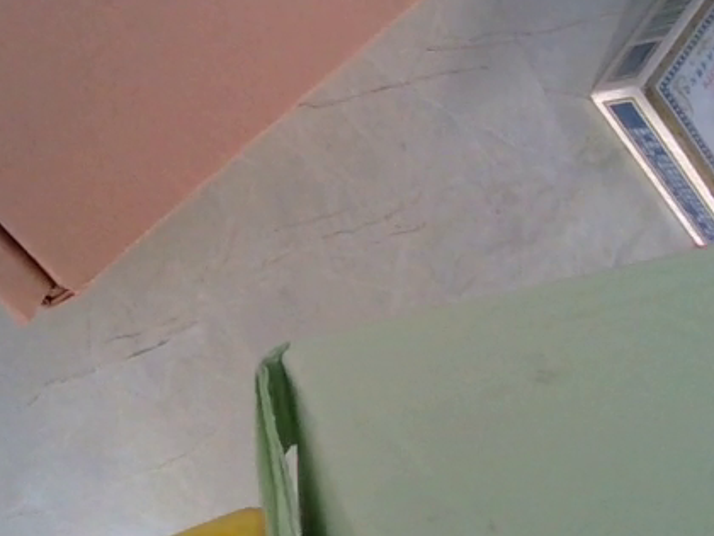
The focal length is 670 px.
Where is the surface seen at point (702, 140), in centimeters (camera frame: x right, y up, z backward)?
(9.9, 3.6, -19.7)

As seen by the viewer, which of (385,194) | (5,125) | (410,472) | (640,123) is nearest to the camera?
(410,472)

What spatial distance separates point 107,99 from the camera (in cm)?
10.1

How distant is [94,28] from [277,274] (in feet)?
0.25

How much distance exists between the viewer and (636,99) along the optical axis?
0.19 m

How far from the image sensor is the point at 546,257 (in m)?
0.20

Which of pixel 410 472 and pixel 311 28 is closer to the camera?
pixel 410 472

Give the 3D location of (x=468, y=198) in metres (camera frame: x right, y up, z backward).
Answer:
(0.030, 0.019, -0.184)

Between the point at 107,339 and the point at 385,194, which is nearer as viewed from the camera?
the point at 107,339

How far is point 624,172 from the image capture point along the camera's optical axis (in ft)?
0.69

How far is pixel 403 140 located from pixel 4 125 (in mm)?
102

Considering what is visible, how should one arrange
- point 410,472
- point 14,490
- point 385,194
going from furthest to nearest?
point 385,194 > point 14,490 > point 410,472

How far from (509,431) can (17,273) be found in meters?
0.08

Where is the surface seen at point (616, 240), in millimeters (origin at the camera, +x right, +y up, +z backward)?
(80, 8, -212)

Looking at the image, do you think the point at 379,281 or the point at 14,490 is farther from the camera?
the point at 379,281

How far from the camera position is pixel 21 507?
0.452ft

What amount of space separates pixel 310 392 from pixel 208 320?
3.62 inches

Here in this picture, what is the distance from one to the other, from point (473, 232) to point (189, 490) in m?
0.10

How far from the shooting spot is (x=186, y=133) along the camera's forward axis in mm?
107

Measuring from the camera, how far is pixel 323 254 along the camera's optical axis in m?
0.17

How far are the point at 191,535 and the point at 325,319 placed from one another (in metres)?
0.09

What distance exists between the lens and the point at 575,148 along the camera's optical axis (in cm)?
20.1

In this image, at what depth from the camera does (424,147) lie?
0.18 m
